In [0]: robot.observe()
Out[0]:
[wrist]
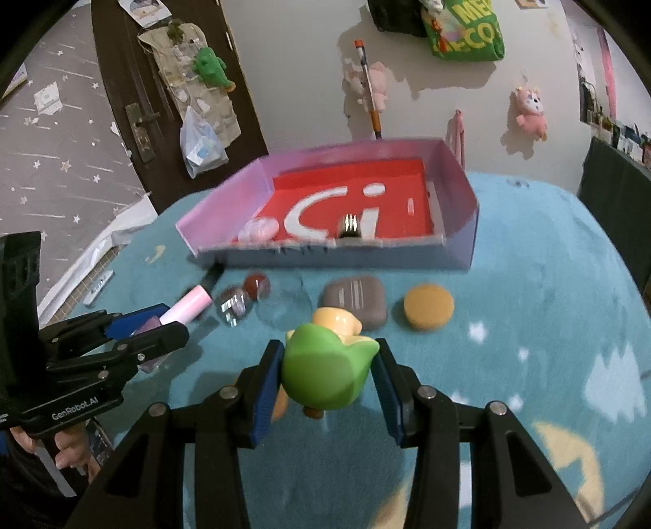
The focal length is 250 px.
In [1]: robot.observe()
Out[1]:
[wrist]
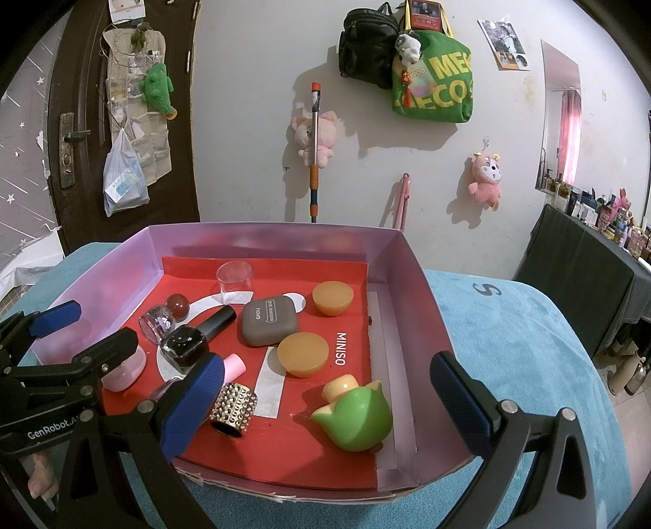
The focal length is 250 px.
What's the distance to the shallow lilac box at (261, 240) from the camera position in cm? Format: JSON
{"result_cm": 26.2}
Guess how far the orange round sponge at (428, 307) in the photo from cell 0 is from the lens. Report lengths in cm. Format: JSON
{"result_cm": 16.5}
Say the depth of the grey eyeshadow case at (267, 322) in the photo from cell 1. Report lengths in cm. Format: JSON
{"result_cm": 20.1}
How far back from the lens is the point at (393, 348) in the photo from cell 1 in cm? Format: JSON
{"result_cm": 20.0}
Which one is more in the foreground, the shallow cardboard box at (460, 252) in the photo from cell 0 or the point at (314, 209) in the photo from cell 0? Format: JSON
{"result": "shallow cardboard box at (460, 252) in the photo from cell 0"}
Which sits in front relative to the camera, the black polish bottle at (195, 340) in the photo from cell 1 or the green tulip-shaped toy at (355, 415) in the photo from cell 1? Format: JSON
{"result": "green tulip-shaped toy"}
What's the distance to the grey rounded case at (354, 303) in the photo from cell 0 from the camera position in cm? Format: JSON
{"result_cm": 18.2}
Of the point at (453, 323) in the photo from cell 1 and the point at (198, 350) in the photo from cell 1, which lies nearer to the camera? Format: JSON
{"result": "point at (198, 350) in the photo from cell 1"}
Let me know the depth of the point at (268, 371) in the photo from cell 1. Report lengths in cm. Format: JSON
{"result_cm": 17.9}
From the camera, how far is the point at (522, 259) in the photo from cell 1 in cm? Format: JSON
{"result_cm": 106.0}
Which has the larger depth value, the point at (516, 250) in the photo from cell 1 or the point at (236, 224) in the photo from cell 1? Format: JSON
{"result": "point at (516, 250) in the photo from cell 1"}
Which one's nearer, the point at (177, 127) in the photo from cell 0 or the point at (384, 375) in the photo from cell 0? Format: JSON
{"result": "point at (384, 375) in the photo from cell 0"}
